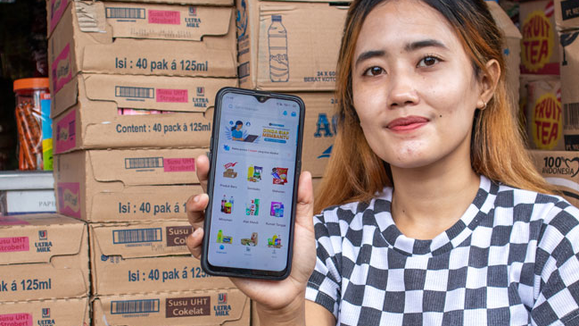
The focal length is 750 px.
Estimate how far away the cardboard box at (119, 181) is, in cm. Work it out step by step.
Endpoints: (55, 184), (199, 184)
Real size ≈ 32.8 cm
Apparent size = 199 - 55 = 144 px
Depth = focal length × real size / apparent size = 750 × 32.8 / 144 = 170.8 cm
